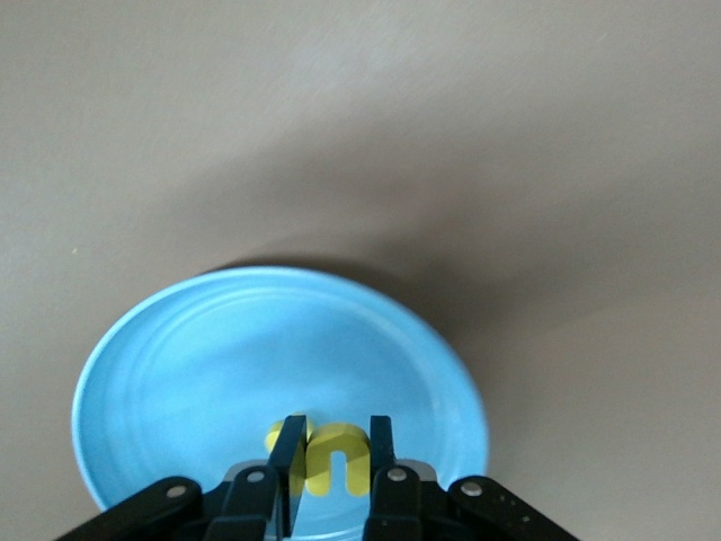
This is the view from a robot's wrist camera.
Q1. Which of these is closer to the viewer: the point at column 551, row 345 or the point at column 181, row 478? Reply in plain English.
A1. Of the point at column 551, row 345 and the point at column 181, row 478, the one in front from the camera's view is the point at column 181, row 478.

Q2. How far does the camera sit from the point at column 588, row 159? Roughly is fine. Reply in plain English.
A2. In camera coordinates, the point at column 588, row 159 has a depth of 18 cm.

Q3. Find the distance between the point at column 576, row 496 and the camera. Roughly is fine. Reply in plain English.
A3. In this image, the depth of the point at column 576, row 496 is roughly 25 cm.

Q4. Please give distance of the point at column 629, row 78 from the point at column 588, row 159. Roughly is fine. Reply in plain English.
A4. The point at column 629, row 78 and the point at column 588, row 159 sit about 3 cm from each other.

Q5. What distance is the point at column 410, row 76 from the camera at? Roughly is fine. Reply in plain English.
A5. The range from the camera to the point at column 410, row 76 is 17 cm.

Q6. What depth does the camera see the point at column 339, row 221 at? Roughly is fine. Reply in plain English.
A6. The point at column 339, row 221 lies at roughly 19 cm from the camera.

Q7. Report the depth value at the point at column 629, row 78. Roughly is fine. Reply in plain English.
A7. The point at column 629, row 78 lies at roughly 17 cm from the camera.

